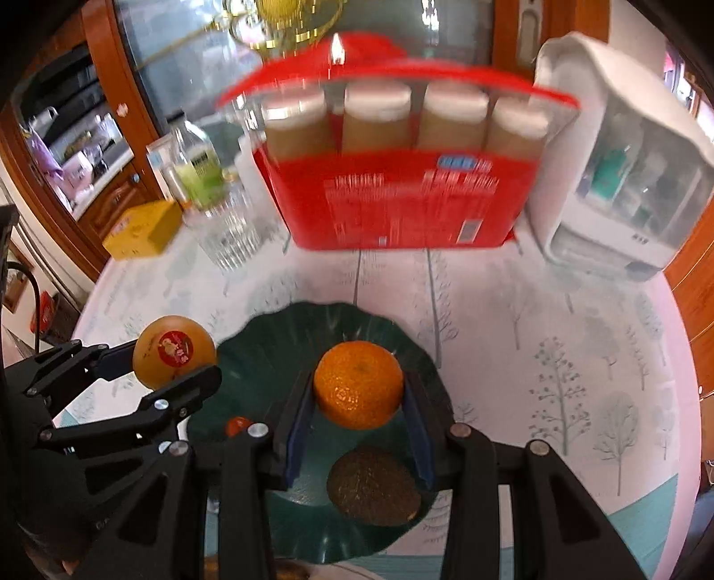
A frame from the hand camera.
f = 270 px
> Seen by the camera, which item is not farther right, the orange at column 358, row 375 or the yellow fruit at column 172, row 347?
The yellow fruit.
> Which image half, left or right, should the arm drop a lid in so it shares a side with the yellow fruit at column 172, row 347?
Left.
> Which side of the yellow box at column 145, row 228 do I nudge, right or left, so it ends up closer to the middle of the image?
Left.
